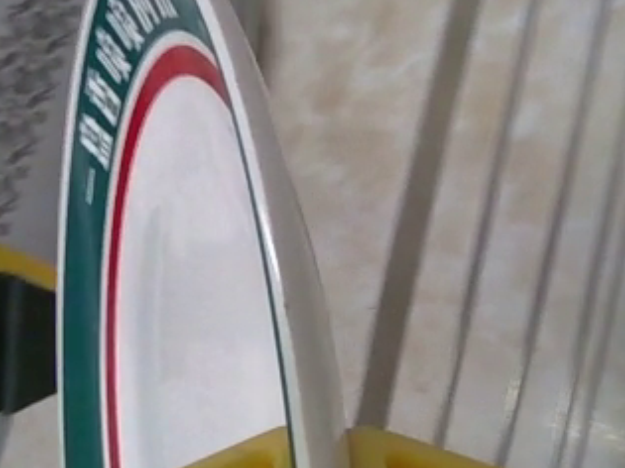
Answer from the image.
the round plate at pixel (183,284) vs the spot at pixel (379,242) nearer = the round plate at pixel (183,284)
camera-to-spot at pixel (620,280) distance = 0.31 m
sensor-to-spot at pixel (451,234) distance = 0.39 m
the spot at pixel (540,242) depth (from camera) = 0.35 m
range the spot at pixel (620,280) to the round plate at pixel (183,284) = 0.21 m
